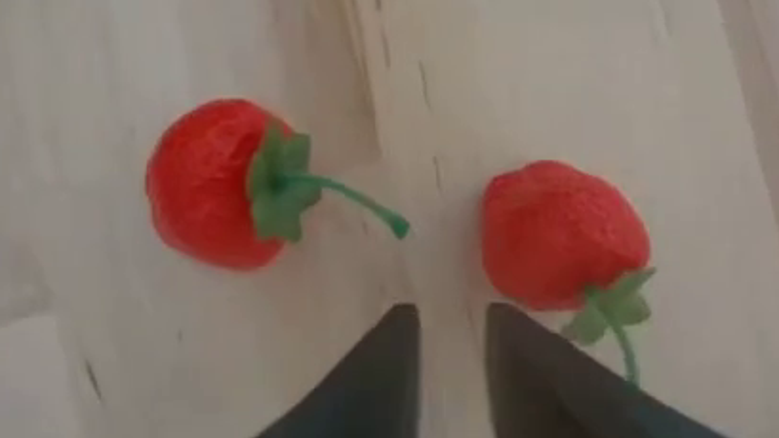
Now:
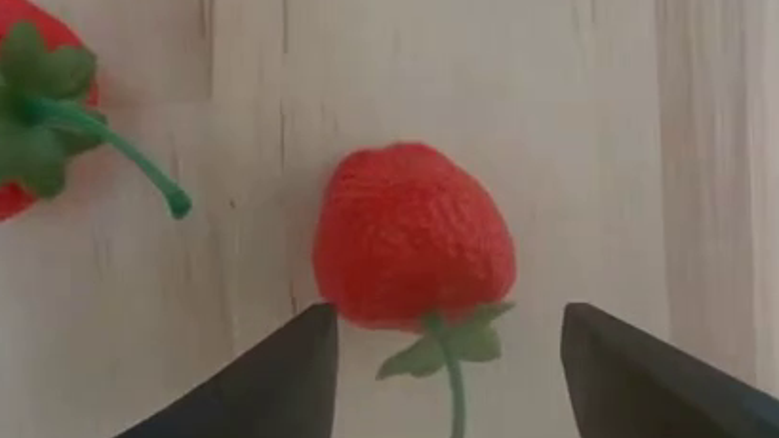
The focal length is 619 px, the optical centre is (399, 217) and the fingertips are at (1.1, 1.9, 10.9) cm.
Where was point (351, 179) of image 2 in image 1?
[502, 197]
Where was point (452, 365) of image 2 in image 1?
[618, 330]
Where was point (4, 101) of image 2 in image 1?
[266, 178]
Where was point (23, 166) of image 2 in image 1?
[281, 221]
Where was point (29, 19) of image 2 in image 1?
[267, 120]
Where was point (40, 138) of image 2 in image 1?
[287, 200]
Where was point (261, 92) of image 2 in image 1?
[418, 146]
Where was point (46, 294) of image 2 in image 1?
[284, 323]
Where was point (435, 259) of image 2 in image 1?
[584, 245]
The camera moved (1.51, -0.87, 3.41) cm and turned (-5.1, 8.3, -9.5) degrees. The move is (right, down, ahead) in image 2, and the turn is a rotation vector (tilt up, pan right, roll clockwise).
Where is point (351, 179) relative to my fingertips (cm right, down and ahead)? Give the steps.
In image 1: (502, 197)
Lens distortion: small
With the camera's turn undone = (502, 197) rotated by (5.1, -8.3, 9.5) degrees = (418, 152)
Shift in x = 418 - 351 = 67 px
Pixels from centre = 418 - 399 = 19 px
Depth = (focal length * move right - pixels from centre * move ahead) / shift = (619 * 1.51 - 19 * 3.41) / 67 = (934.69 - 64.79) / 67 = 869.9 / 67 = 13.0 cm
Right of the camera = (x - centre x) * depth / focal length = (351 - 399) * 13.0 / 619 = -1.0 cm
Down from the camera = (y - centre y) * depth / focal length = (179 - 217) * 13.0 / 619 = -0.8 cm
From the fingertips = (right, down, depth) - fingertips = (-1.0, -0.8, 13.0) - (1.1, 1.9, 10.9) = (-2.1, -2.7, 2.1) cm
If I closed now, would that point be between the fingertips? no
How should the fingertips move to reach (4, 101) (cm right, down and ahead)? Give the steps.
In image 1: (266, 178)
Lens distortion: small
With the camera's turn undone = (266, 178) rotated by (5.1, -8.3, 9.5) degrees = (180, 89)
Shift in x = 180 - 4 = 176 px
Pixels from centre = 180 - 399 = -219 px
Depth = (focal length * move right - pixels from centre * move ahead) / shift = (619 * 1.51 - (-219) * 3.41) / 176 = (934.69 - (-746.79)) / 176 = 1681.48 / 176 = 9.6 cm
Right of the camera = (x - centre x) * depth / focal length = (4 - 399) * 9.6 / 619 = -6.1 cm
Down from the camera = (y - centre y) * depth / focal length = (101 - 217) * 9.6 / 619 = -1.8 cm
From the fingertips = (right, down, depth) - fingertips = (-6.1, -1.8, 9.6) - (1.1, 1.9, 10.9) = (-7.2, -3.7, -1.3) cm
If I closed now, would that point be between the fingertips? no
